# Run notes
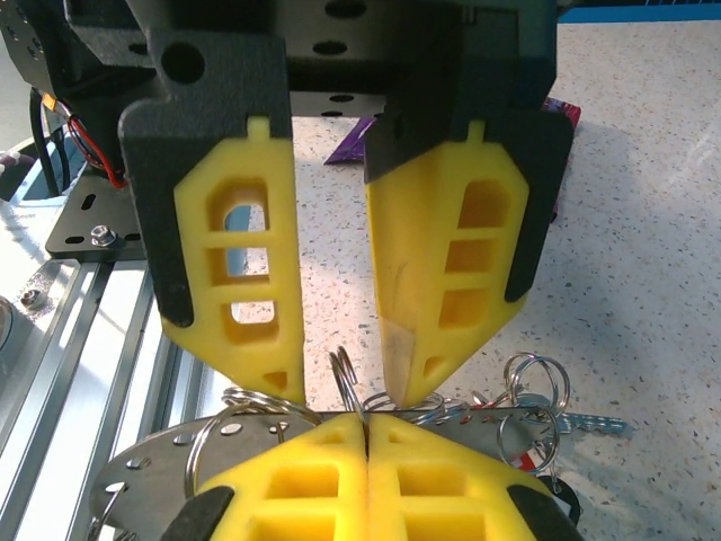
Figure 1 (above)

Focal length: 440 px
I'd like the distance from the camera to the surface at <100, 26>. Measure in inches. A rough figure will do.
Around 3 in
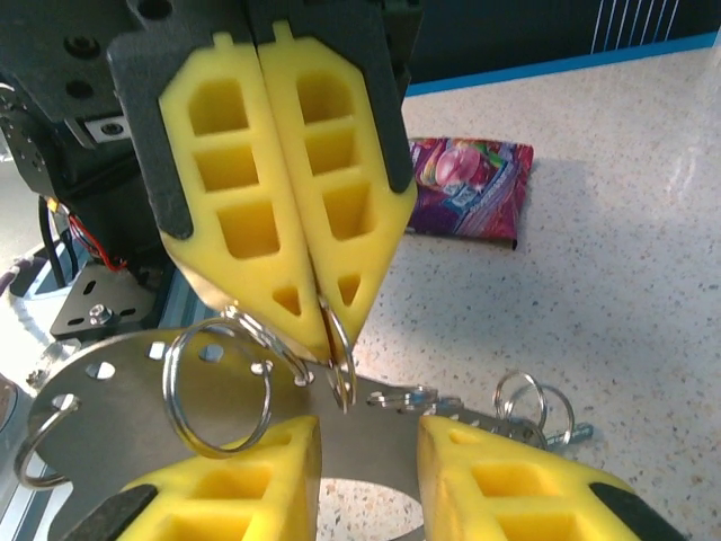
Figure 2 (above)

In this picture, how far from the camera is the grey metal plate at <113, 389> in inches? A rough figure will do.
Around 3 in
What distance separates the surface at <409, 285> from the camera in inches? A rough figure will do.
Around 12 in
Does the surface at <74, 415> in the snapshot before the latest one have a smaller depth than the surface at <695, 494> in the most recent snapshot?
No
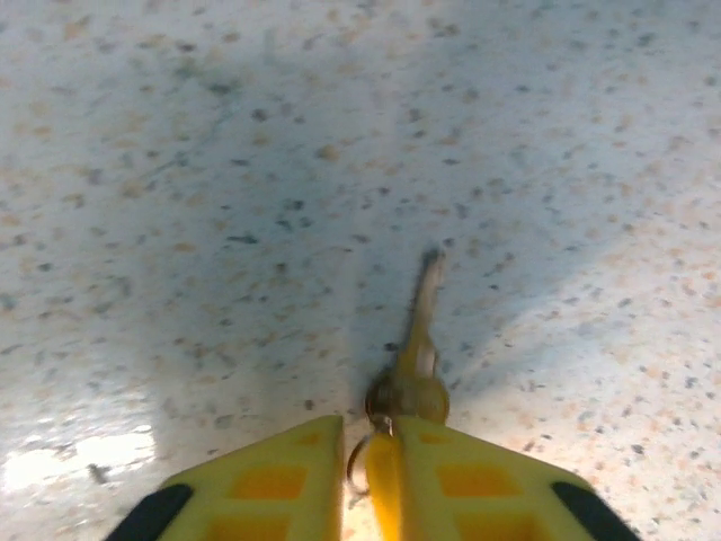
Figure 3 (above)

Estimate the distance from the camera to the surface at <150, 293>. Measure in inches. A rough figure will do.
Around 3 in
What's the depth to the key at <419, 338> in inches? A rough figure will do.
Around 4 in
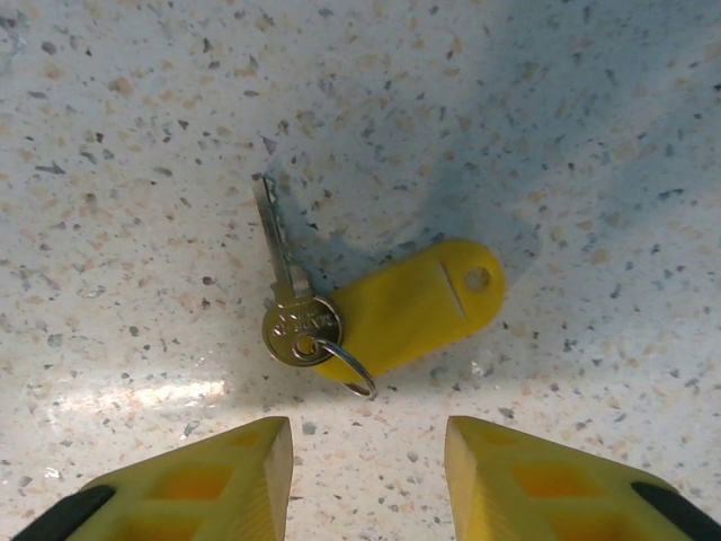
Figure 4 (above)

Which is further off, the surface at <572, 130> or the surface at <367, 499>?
The surface at <367, 499>
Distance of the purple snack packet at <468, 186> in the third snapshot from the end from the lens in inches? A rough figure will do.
Around 13 in
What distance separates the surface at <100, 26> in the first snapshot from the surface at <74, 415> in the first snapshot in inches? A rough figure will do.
Around 7 in
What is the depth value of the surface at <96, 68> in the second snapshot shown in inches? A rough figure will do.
Around 4 in
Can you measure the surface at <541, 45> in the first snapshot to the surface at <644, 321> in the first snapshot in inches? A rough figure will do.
Around 9 in
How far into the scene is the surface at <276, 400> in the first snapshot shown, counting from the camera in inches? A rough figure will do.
Around 4 in
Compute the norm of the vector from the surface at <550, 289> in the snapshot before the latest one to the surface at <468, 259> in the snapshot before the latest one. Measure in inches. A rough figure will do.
Around 1 in
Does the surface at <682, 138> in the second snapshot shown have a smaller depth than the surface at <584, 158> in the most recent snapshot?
No
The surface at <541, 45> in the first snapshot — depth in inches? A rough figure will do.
Around 3 in
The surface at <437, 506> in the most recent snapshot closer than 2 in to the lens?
No
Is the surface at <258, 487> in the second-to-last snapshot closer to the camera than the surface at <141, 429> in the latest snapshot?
Yes
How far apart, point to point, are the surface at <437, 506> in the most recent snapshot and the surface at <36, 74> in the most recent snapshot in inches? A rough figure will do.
Around 5 in
